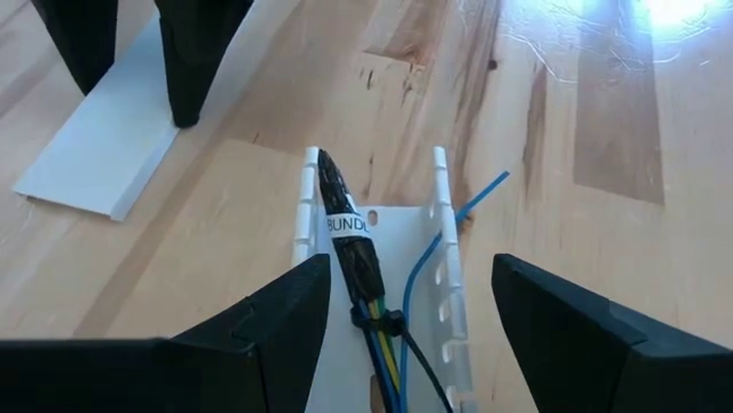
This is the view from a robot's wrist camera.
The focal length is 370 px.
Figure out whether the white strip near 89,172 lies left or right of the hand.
left

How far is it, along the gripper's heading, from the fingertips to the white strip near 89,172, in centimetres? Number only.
7.3

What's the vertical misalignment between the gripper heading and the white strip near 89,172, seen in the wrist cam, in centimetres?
up by 1.3

